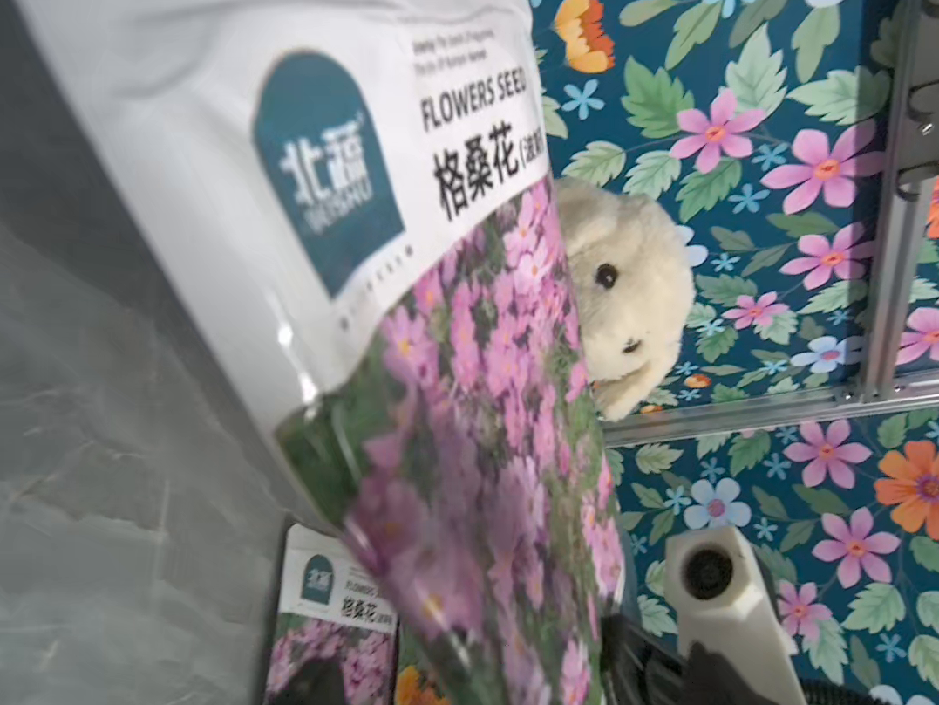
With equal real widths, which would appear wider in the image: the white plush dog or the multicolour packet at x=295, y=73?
The multicolour packet.
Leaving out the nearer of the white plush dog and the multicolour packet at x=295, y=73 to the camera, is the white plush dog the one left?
Yes.
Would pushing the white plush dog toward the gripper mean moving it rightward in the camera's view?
No.
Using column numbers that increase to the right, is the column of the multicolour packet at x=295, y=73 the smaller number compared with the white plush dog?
Yes.
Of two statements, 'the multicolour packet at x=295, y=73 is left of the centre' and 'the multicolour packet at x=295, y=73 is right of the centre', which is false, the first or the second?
The second.
